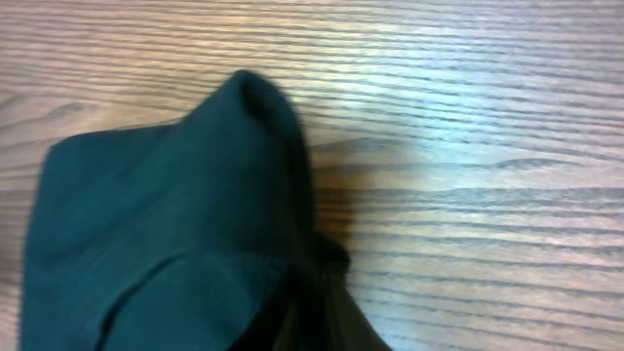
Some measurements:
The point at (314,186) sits 16 centimetres from the camera.
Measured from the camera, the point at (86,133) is 19 centimetres away.
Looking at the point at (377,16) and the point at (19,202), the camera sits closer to the point at (377,16).
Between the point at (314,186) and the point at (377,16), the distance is 9 centimetres.
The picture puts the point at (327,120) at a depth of 16 centimetres.
